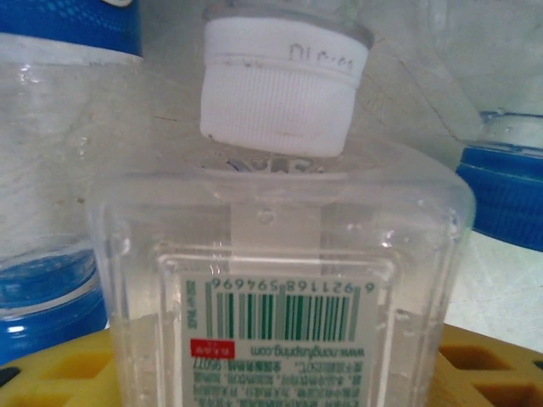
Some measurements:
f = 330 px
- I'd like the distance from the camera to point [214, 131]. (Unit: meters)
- Roughly 0.061 metres from the viewpoint.
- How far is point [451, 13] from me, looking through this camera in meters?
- I'd estimate 0.090 metres.
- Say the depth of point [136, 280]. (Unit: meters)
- I'd say 0.057 metres.
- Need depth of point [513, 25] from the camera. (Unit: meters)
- Maybe 0.092 metres.
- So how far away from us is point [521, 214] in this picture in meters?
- 0.069 metres or so.
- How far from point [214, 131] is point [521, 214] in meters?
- 0.065 metres or so.
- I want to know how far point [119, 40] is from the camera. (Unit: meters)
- Point [119, 40] sits about 0.062 metres away.
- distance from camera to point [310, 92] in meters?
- I'd say 0.057 metres.
